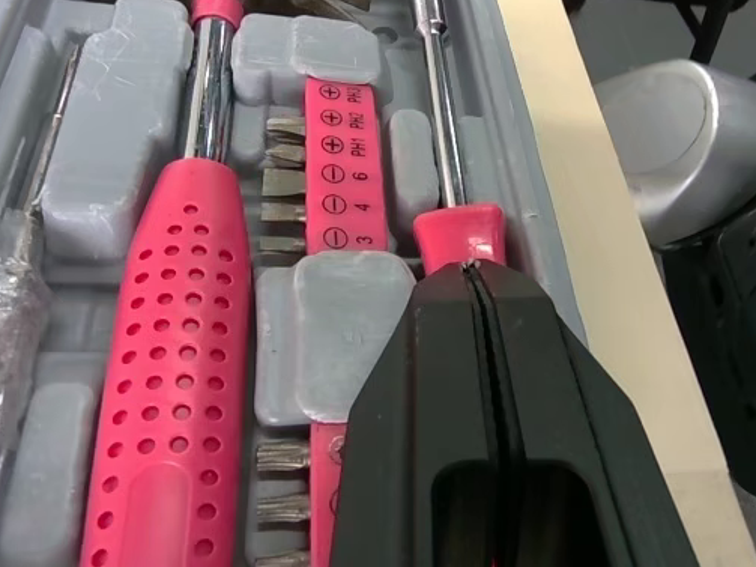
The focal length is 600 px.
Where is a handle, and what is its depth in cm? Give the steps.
Pixel: (163, 495)
Edges: (107, 373), (244, 383)
Span in the image = sqrt((244 - 107)^2 + (383 - 373)^2) = 137 px
Physical span: about 2.0 cm
Distance = focal length * physical span / span in the image = 600 * 2.0 / 137 = 8.8 cm
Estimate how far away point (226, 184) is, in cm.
11.2
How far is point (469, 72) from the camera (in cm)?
14.1
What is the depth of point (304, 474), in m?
0.092
